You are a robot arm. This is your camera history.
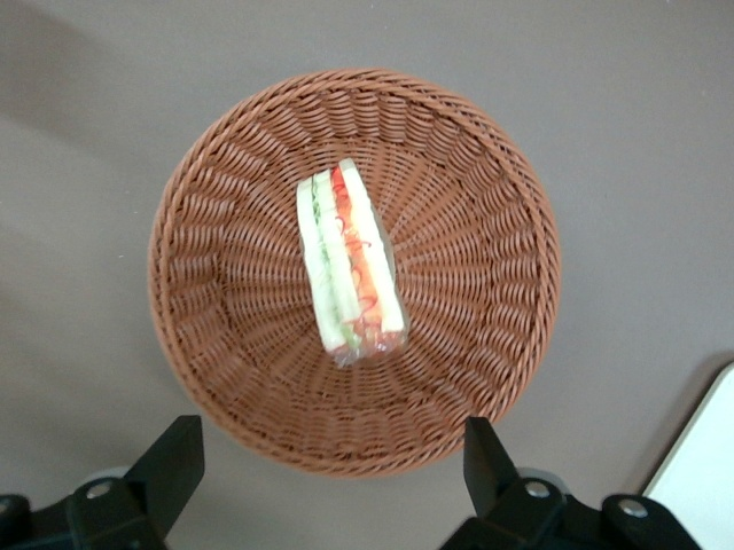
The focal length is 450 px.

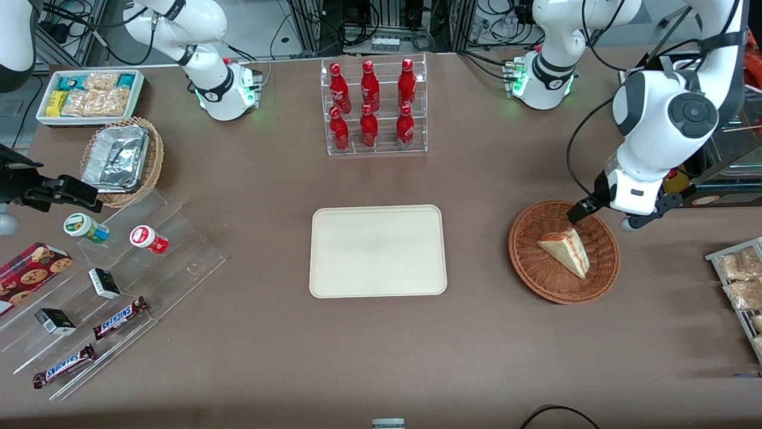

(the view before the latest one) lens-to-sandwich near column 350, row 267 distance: 25.9 centimeters
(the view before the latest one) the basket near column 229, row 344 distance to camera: 35.6 centimeters
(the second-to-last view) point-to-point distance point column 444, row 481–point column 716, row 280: 29.0 centimeters
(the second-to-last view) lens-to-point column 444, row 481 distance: 39.0 centimeters
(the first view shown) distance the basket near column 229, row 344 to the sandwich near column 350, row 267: 15.2 centimeters
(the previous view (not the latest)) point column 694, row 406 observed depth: 38.8 centimeters
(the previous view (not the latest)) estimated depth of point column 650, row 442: 39.1 centimeters
